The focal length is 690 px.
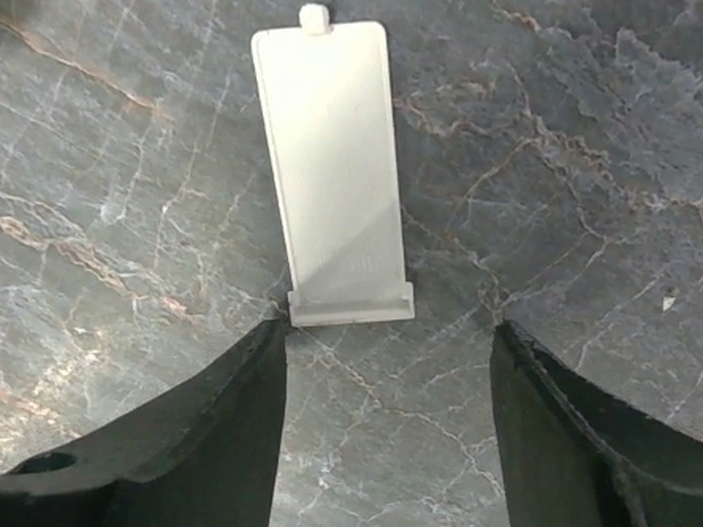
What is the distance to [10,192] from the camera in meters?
0.14

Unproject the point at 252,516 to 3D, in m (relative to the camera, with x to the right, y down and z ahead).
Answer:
(-0.016, 0.040, 0.111)

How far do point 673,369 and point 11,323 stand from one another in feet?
0.50

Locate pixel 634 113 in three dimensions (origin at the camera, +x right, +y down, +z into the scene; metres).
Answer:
(0.054, -0.028, 0.126)

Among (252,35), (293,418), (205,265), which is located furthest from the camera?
(293,418)

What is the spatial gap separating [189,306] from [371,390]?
0.152 feet

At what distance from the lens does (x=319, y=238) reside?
141 millimetres

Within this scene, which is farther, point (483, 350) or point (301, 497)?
point (301, 497)

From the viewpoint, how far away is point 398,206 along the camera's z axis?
0.450 ft

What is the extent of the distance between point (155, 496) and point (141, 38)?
0.280 ft

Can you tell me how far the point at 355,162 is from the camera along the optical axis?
5.22 inches

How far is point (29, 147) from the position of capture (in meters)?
0.14

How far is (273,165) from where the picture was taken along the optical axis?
0.13 m

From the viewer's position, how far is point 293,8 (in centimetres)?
11.9

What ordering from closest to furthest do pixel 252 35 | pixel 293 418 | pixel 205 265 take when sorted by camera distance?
pixel 252 35 < pixel 205 265 < pixel 293 418

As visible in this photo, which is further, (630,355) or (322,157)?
(630,355)

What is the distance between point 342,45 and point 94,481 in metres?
0.08

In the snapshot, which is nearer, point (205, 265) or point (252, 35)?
point (252, 35)

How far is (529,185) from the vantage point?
13.4 cm

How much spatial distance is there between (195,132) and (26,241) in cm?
4.5

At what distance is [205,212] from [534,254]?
6.8 cm

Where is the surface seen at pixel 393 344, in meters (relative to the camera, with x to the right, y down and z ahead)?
(0.010, 0.018, 0.155)

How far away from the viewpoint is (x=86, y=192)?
13.9 cm
